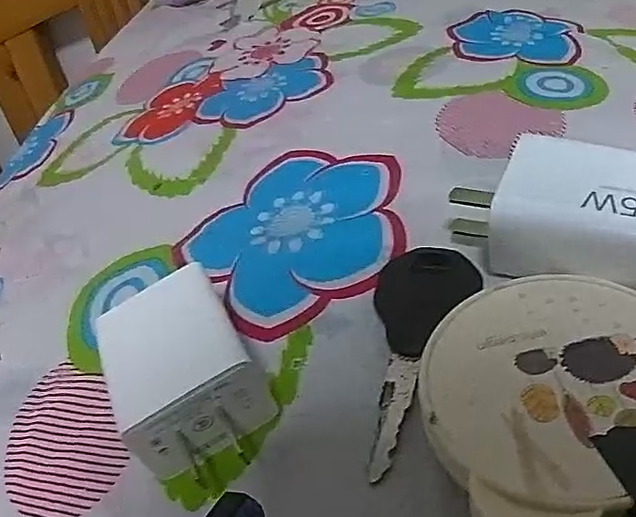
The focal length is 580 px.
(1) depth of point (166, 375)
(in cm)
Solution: 14
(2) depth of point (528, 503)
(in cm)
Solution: 10
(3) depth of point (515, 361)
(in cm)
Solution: 13
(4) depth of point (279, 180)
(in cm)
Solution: 23
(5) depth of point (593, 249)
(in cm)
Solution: 14
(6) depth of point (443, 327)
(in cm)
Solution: 14
